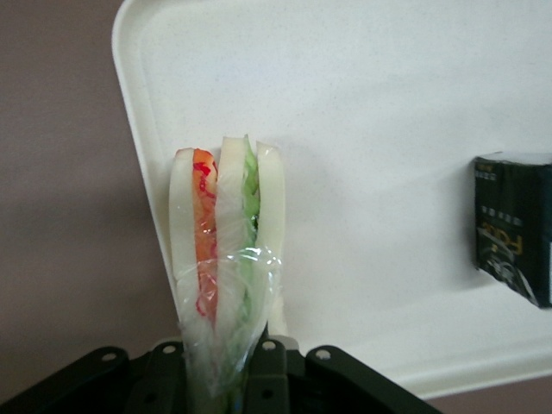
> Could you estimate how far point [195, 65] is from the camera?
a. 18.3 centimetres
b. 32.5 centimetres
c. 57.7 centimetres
a.
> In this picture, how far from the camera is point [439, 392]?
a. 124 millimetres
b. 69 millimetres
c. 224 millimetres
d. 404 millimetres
c.
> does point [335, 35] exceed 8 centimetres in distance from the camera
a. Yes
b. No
a.
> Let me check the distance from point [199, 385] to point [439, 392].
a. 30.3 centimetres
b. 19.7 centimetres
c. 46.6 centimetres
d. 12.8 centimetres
b.
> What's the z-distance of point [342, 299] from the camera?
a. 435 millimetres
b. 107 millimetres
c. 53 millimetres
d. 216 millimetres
d.
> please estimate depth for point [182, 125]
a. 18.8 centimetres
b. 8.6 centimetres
a.
